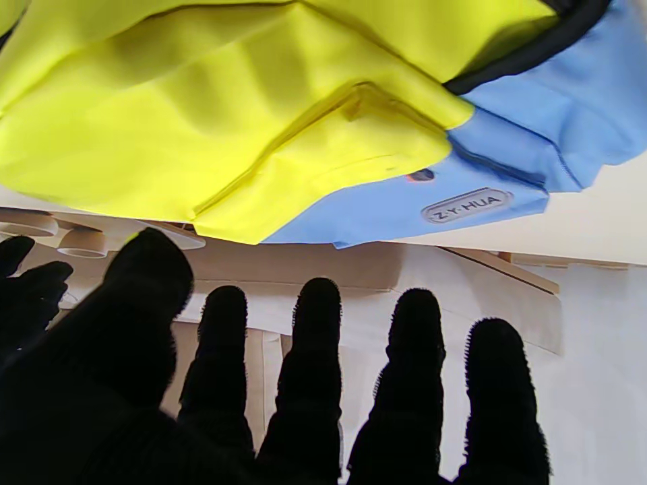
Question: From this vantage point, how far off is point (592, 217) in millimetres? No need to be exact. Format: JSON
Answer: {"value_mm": 383}

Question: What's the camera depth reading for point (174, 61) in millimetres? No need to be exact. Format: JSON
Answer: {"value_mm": 138}

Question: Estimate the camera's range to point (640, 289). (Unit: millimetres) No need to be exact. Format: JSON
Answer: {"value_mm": 567}

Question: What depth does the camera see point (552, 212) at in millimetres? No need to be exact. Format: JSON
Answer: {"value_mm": 386}

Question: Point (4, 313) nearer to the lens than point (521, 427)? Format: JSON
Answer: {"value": false}

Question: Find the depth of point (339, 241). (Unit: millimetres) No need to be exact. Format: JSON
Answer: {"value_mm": 380}

